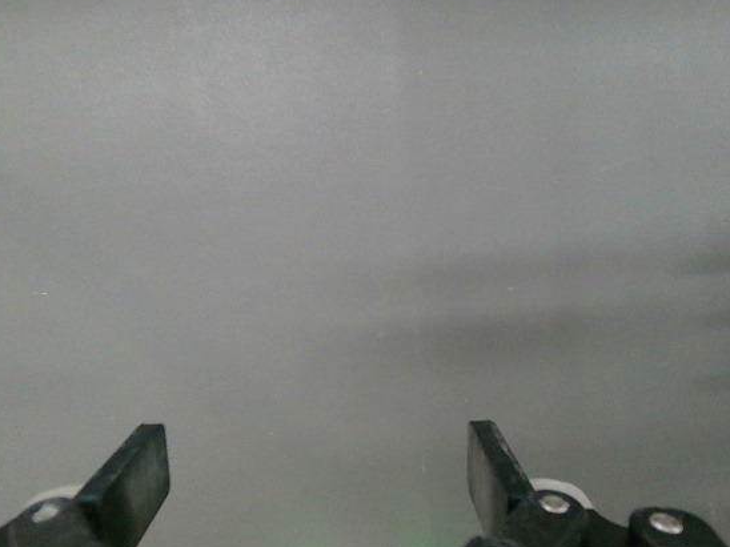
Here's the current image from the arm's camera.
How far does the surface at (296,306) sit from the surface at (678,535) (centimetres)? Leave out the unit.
51.8

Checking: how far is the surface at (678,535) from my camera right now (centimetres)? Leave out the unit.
9.4

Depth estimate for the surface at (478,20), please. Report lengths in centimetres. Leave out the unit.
52.1

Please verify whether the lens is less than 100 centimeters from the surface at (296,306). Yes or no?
yes

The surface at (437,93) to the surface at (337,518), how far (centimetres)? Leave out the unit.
52.9

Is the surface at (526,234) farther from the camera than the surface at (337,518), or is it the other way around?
surface at (337,518)

